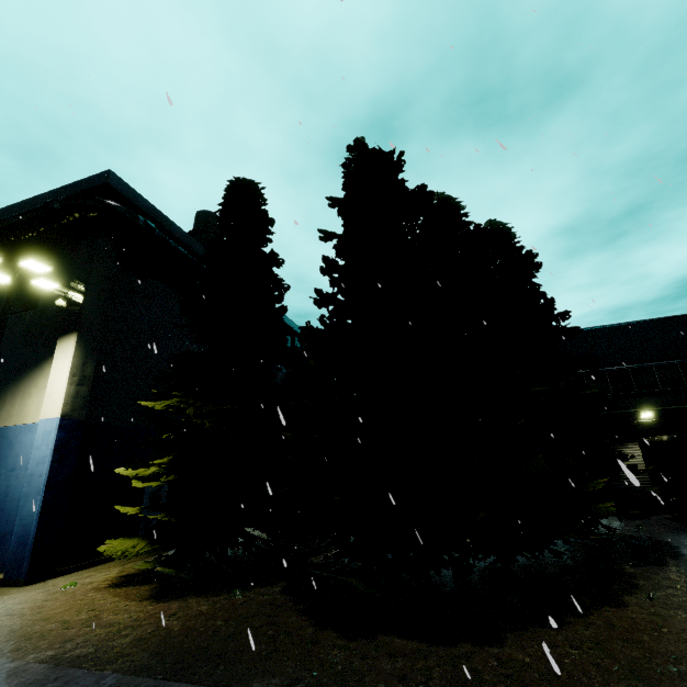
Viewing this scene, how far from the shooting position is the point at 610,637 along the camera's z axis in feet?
19.8

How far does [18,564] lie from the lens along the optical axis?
11.2 meters

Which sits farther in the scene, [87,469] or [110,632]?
[87,469]

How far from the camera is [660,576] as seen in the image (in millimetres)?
8780

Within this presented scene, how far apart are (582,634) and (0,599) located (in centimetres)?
1447

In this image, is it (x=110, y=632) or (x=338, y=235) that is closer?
(x=110, y=632)

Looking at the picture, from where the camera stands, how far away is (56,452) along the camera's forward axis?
12.4 m

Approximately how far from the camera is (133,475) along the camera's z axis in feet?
36.6

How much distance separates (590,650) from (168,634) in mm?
7693

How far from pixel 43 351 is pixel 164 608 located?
1200cm

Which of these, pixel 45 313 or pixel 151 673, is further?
pixel 45 313

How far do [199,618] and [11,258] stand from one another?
19570 mm

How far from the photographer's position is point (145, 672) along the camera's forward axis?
5.72 m

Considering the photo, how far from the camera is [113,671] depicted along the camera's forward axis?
581 cm

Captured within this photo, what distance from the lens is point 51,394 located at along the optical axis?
43.0 feet

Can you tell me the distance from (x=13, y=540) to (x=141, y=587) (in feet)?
17.1

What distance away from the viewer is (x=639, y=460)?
61.4ft

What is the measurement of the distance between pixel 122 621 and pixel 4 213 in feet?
63.8

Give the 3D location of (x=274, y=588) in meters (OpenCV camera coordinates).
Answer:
(-1.84, 6.59, 9.45)

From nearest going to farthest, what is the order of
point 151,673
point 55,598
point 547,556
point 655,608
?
point 151,673 < point 655,608 < point 55,598 < point 547,556

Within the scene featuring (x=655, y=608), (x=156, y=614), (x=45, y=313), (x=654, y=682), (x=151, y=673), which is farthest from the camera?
(x=45, y=313)

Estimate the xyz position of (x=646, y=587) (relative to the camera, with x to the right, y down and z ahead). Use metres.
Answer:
(7.07, 5.67, 8.12)

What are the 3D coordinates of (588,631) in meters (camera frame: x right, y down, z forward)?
(4.40, 5.15, 6.25)
